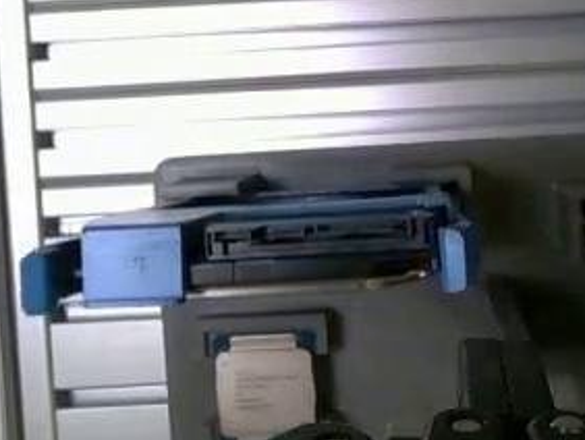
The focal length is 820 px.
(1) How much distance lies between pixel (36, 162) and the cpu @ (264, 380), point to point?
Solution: Just about 14.3 cm.
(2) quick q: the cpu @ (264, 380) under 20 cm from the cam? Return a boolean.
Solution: false
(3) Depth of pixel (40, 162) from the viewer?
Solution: Depth: 39.1 cm.
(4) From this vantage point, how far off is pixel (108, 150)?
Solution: It's about 38.5 cm away.
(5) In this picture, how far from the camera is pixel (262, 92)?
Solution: 37.1 cm, roughly.
